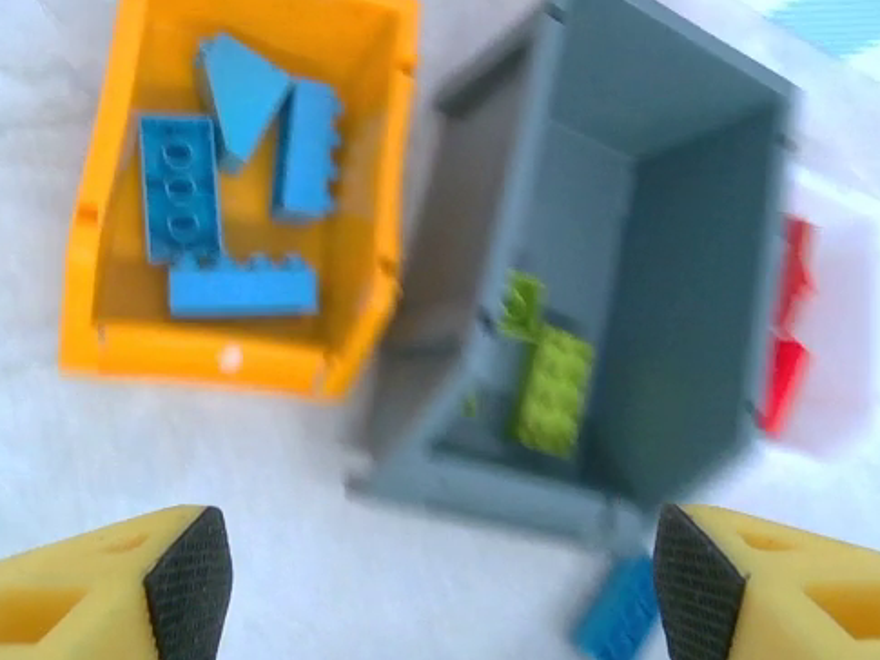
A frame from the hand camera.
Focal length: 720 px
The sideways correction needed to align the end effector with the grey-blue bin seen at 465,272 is 1.2 centimetres to the right.
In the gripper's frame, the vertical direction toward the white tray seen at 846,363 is down.
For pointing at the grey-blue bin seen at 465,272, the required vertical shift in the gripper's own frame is down.
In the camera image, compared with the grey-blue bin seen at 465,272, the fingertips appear lower.
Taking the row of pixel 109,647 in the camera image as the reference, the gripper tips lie above it.
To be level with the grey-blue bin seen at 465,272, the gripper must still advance 19.6 centimetres.
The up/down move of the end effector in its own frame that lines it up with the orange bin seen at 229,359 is 9.0 centimetres down.
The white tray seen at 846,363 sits 42.7 centimetres from the gripper's fingertips.
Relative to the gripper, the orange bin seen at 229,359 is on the left.
